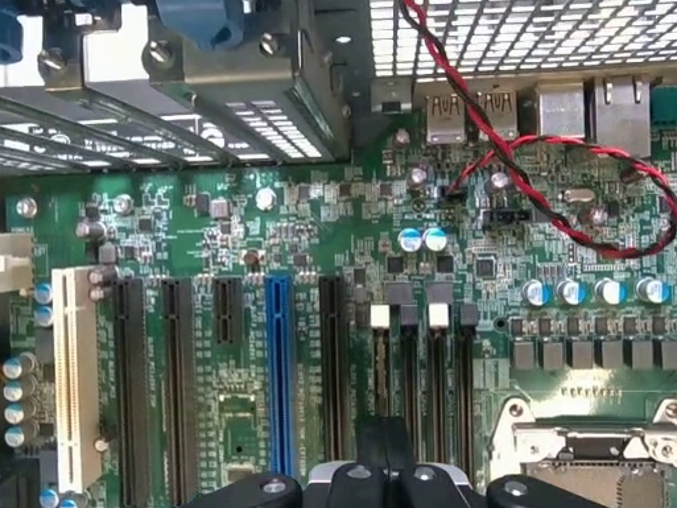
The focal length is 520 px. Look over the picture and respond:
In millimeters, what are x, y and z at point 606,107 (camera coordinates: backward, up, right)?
(-162, 47, 85)

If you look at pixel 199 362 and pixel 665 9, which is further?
pixel 199 362

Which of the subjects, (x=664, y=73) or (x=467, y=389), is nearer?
(x=664, y=73)

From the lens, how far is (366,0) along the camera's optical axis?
10.7cm

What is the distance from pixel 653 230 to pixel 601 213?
1.06 inches

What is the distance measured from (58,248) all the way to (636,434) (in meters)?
0.235

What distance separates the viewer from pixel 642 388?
0.194m

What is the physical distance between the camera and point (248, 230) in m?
0.206

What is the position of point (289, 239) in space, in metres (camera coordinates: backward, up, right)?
(-0.205, 0.006, -0.019)

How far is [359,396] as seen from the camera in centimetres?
20.4

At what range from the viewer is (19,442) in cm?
20.9

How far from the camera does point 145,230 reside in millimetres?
209

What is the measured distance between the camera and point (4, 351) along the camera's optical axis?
21.6 cm

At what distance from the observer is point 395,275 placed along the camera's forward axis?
0.201 meters

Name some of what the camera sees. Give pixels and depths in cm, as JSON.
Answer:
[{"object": "processor socket", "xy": [591, 455], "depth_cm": 19.5}]

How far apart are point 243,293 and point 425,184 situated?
0.083 metres

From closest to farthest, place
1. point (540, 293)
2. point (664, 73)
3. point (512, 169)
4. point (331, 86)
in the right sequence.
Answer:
point (512, 169), point (331, 86), point (664, 73), point (540, 293)

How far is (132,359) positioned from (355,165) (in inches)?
4.60
